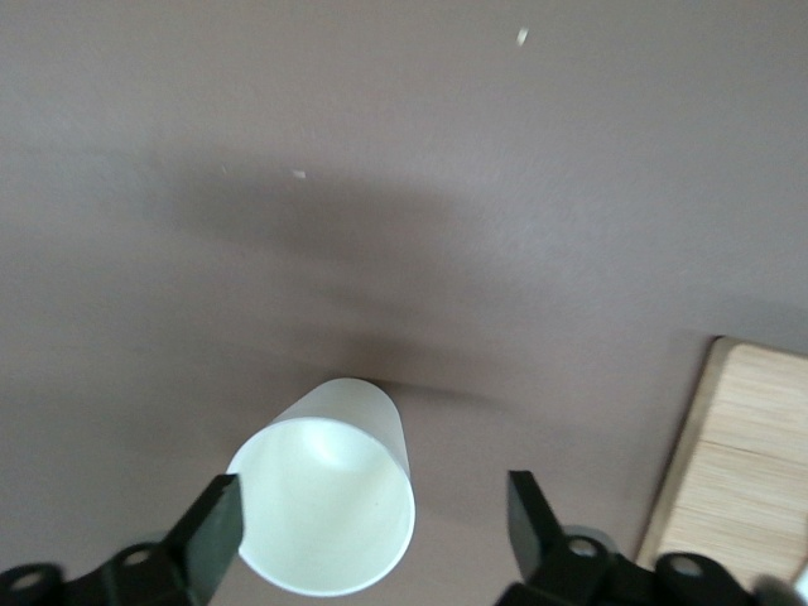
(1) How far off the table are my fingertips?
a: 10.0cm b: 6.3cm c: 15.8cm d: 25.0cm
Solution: a
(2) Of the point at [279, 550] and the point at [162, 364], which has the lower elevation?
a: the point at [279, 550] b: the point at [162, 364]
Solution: b
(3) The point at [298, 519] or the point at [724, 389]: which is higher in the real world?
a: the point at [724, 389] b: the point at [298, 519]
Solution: b
